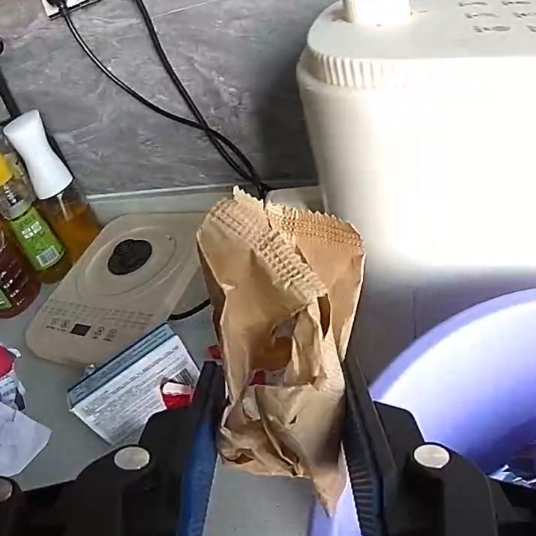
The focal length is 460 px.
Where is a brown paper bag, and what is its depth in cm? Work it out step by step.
Location: (283, 271)
Edges: (260, 472), (284, 207)
Apparent size = √((284 - 260)² + (472 - 207)²) = 266 px
Physical size ≈ 6.9 cm
Depth = focal length · physical size / apparent size = 460 · 6.9 / 266 = 11.9 cm
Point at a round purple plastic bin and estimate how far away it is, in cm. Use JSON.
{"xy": [512, 366], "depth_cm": 19.0}
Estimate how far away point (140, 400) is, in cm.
35.5
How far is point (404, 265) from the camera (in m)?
0.230
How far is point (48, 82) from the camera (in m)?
0.492
